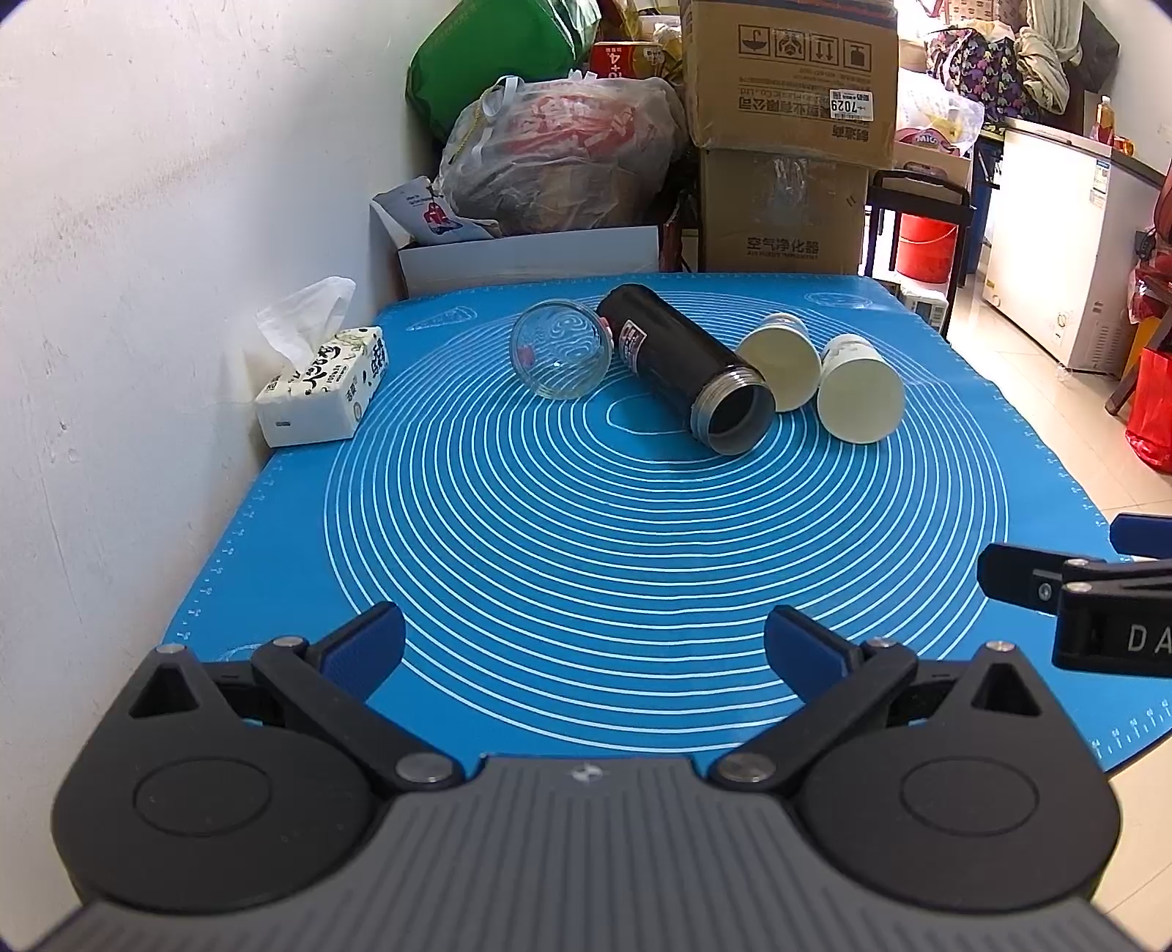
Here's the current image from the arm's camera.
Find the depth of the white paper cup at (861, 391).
about 35.4 cm
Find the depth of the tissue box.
about 41.0 cm
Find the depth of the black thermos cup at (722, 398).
about 33.6 cm
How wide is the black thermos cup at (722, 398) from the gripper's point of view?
about 5.8 cm
